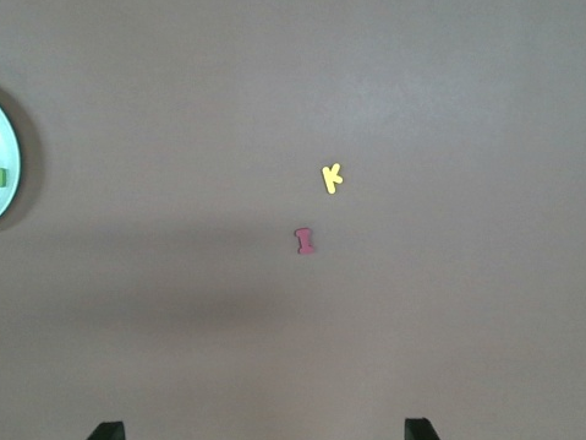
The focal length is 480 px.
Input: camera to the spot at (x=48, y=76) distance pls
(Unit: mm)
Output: The depth is 584 mm.
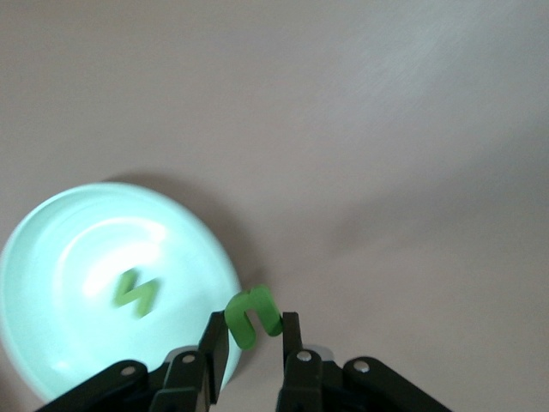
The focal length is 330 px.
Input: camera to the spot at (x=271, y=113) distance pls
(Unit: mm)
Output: The depth is 237 mm.
